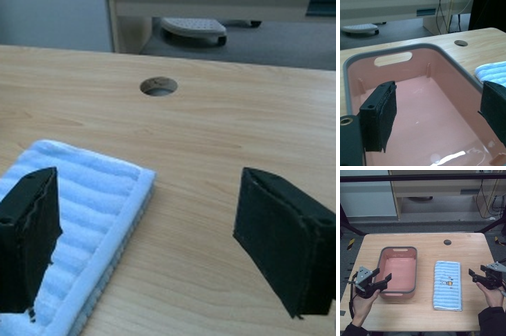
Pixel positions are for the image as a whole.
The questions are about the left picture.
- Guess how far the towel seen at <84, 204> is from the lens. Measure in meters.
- roughly 0.243 meters
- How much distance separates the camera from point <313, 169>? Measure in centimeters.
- roughly 30.0 centimeters
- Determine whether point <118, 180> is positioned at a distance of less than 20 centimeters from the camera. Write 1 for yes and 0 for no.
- 0
